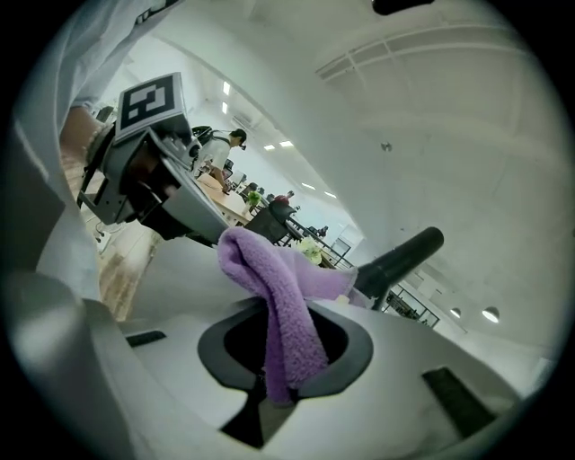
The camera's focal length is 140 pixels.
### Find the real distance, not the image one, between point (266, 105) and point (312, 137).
100 cm.

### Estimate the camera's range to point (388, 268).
15 cm.

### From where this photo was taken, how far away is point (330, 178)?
295 cm.

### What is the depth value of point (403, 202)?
289 cm.

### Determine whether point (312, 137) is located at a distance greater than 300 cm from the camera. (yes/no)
No.

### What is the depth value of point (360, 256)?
547 cm.

